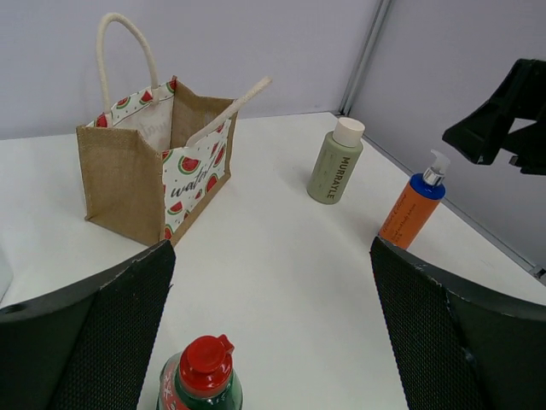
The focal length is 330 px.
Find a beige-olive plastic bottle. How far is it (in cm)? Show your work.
Location: (342, 149)
Endpoints: (321, 203), (353, 119)
Apparent size = sqrt((353 - 321)**2 + (203 - 119)**2) = 90 px
Real size ~ 16.1 cm
Distance = focal length * real size / apparent size = 330 * 16.1 / 90 = 59.0 cm
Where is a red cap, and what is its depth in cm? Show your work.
Location: (206, 367)
Endpoints: (180, 362), (231, 368)
Apparent size = sqrt((231 - 180)**2 + (368 - 362)**2) = 51 px
Real size ~ 2.9 cm
Distance = focal length * real size / apparent size = 330 * 2.9 / 51 = 18.8 cm
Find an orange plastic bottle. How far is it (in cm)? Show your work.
Location: (423, 192)
Endpoints: (403, 190), (433, 210)
Apparent size = sqrt((433 - 403)**2 + (210 - 190)**2) = 36 px
Real size ~ 5.4 cm
Distance = focal length * real size / apparent size = 330 * 5.4 / 36 = 49.5 cm
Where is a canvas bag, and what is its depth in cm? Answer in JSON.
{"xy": [125, 158], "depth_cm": 41.4}
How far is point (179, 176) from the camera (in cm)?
42.5
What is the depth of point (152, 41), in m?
0.616
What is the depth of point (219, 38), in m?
0.682
